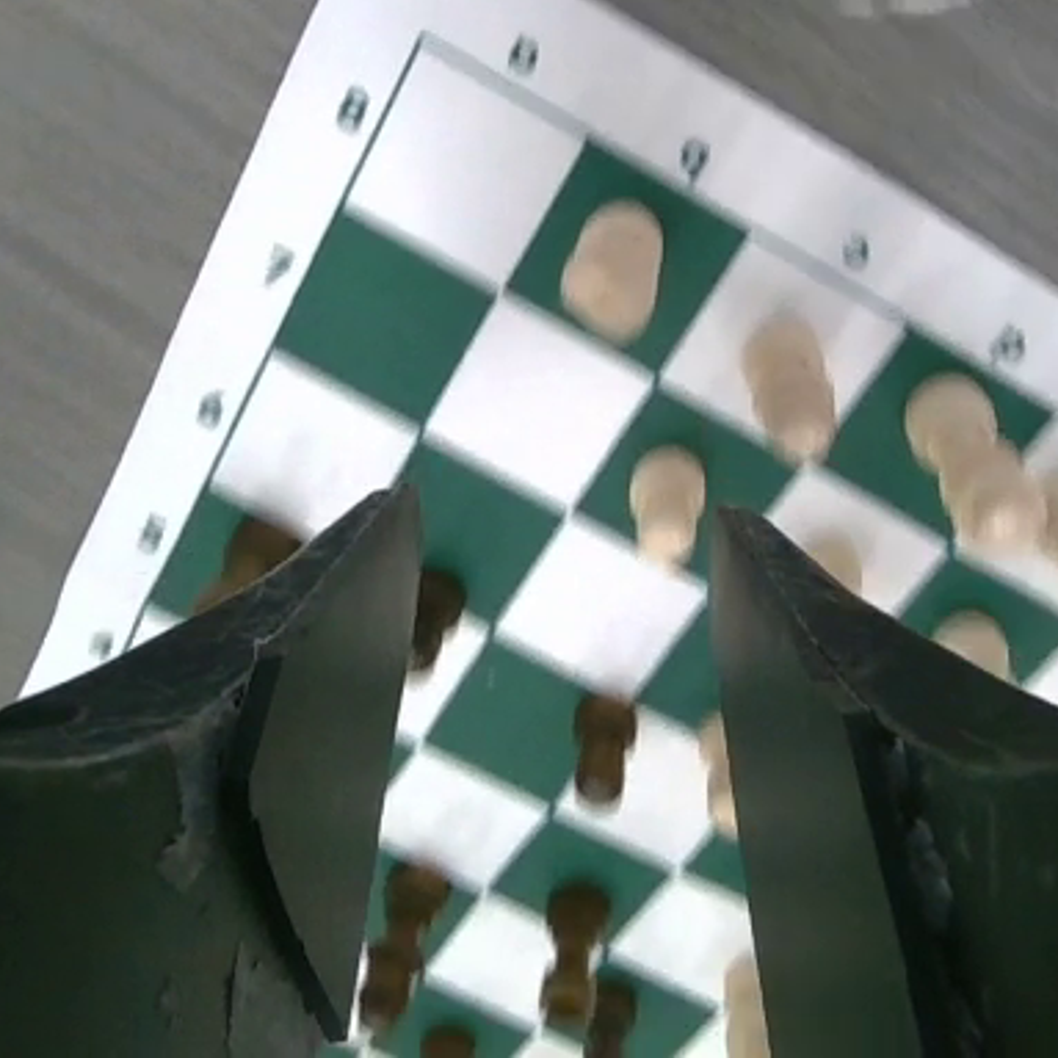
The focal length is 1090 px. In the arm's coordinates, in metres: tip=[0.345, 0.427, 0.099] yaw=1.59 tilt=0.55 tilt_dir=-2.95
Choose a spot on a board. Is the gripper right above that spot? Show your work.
Board: pixel (374, 332)
Spot straight below the gripper: (604, 355)
Gap right in the picture ≈ -0.048 m
Gap up in the picture ≈ 0.003 m
Picture right, in the arm's axes = (cos(yaw), sin(yaw)) = (cos(1.59), sin(1.59)) = (-0.019, 1.000)
Picture up, in the arm's axes = (-sin(yaw), cos(yaw)) = (-1.000, -0.019)
Move = gap right × picture right + gap up × picture up = -0.048 × (-0.019, 1.000) + 0.003 × (-1.000, -0.019) = (-0.002, -0.048) m
New position = tip + move = (0.345, 0.427) + (-0.002, -0.048) = (0.343, 0.379) m
Distance to move = √((-0.002)² + (-0.048)²) = 0.048 m
Lined up (within 0.02 m)? 0.048 ≥ 0.02, so no
